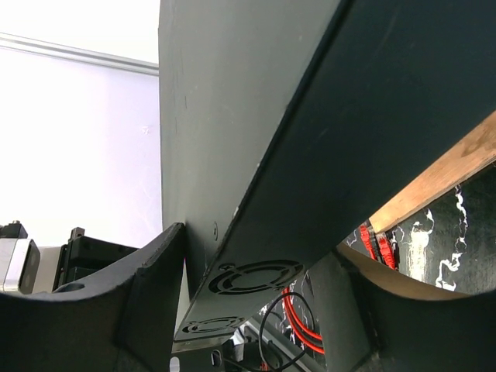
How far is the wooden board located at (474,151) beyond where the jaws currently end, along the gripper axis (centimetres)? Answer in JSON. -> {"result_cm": 14.7}
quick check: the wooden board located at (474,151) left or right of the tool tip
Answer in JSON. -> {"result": "right"}
